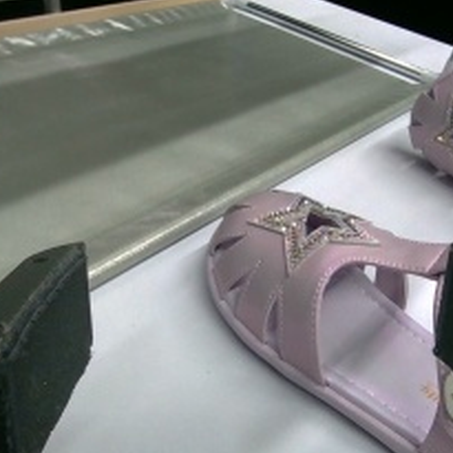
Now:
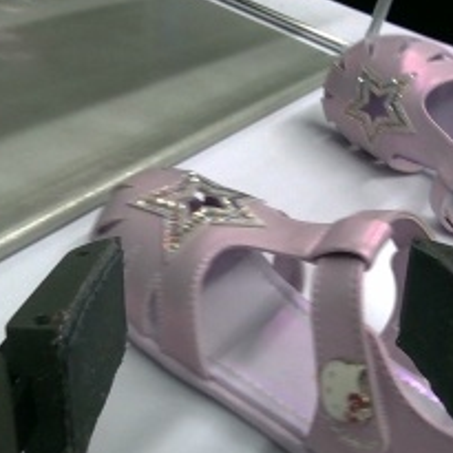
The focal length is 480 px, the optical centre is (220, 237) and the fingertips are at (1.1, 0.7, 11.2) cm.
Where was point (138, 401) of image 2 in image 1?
[258, 403]
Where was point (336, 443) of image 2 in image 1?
out of view
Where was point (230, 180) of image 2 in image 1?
[332, 202]
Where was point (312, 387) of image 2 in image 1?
[425, 395]
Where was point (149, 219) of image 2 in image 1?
[268, 236]
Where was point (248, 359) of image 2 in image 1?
[359, 368]
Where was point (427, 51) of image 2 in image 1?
out of view
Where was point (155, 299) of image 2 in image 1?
[277, 309]
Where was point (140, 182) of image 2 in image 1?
[255, 202]
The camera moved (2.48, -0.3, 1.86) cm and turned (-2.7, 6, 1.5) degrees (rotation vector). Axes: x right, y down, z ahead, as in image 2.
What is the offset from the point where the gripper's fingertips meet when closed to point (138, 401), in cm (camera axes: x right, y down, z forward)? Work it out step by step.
Match in image 1: (258, 403)
Lens distortion: small
With the camera's turn undone = (258, 403) rotated by (2.7, -6, -1.5) degrees = (211, 377)
Shift in x = 211 - 138 = 73 px
Pixels from centre = 211 - 220 = -9 px
Depth = (focal length · move right - pixels from centre · move ahead) / shift = (480 · 2.48 - (-9) · 1.86) / 73 = (1190.4 - (-16.74)) / 73 = 1207.14 / 73 = 16.5 cm
Right of the camera = (x - centre x) · depth / focal length = (138 - 220) · 16.5 / 480 = -2.8 cm
Down from the camera = (y - centre y) · depth / focal length = (401 - 237) · 16.5 / 480 = 5.6 cm
Offset = (right, down, depth) - fingertips = (-2.8, 5.6, 16.5) - (1.1, 0.7, 11.2) = (-3.9, 4.9, 5.3) cm
Between the fingers? no
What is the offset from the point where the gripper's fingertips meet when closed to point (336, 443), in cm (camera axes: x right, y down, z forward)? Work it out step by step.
Match in image 1: out of view, so can't triangulate
Depth ≈ 13.7 cm
Right of the camera = (x - centre x) · depth / focal length = (336 - 220) · 13.7 / 480 = 3.3 cm
Down from the camera = (y - centre y) · depth / focal length = (443 - 237) · 13.7 / 480 = 5.9 cm
Offset = (right, down, depth) - fingertips = (3.3, 5.9, 13.7) - (1.1, 0.7, 11.2) = (2.2, 5.2, 2.5) cm
Between the fingers? no
